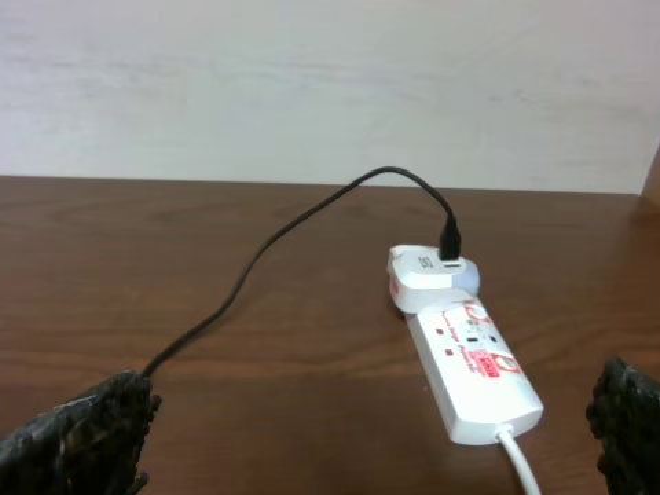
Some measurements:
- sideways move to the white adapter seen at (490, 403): 83 mm right
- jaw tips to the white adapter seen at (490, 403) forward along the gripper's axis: 145 mm
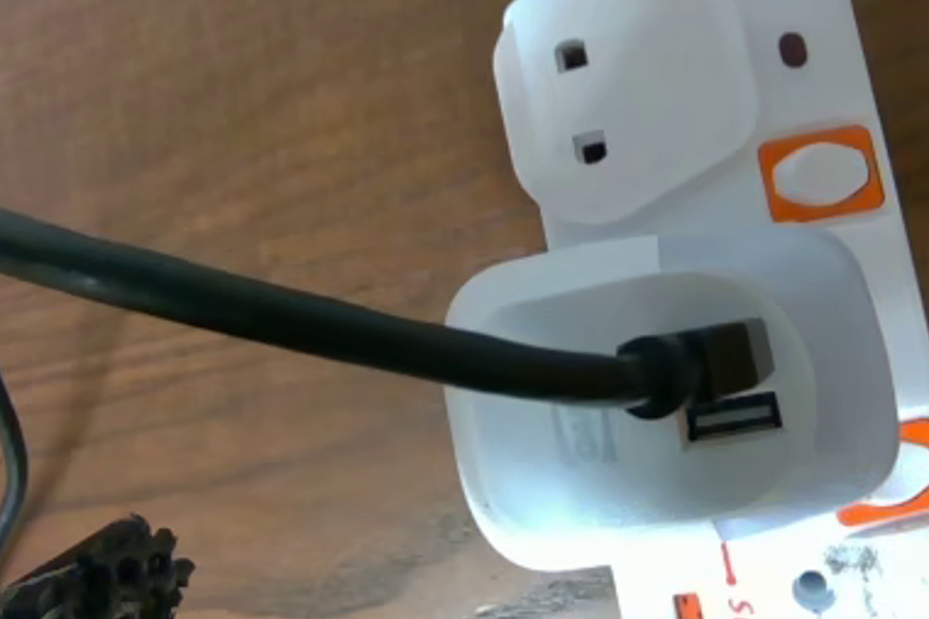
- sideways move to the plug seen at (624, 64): 17 mm right
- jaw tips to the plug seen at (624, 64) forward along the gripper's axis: 80 mm
